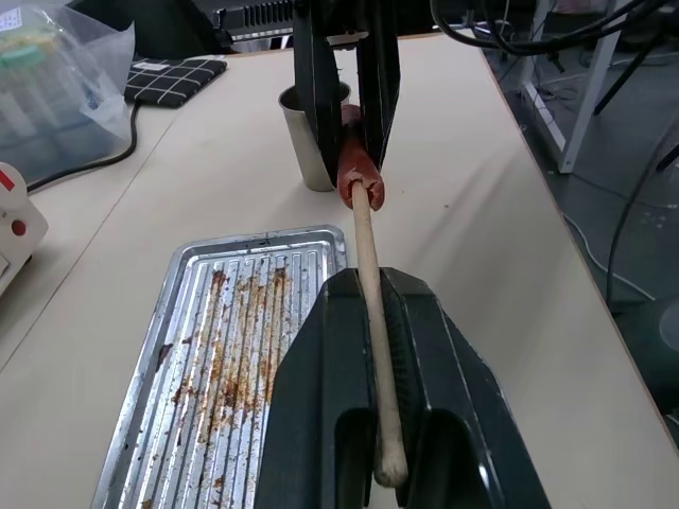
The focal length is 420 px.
Question: how far away is the surface at x=197, y=218 from the camera in this shot
Answer: ~38.6cm

Question: Estimate the distance between the camera and the wooden skewer @ x=368, y=256.
Answer: ~9.8cm

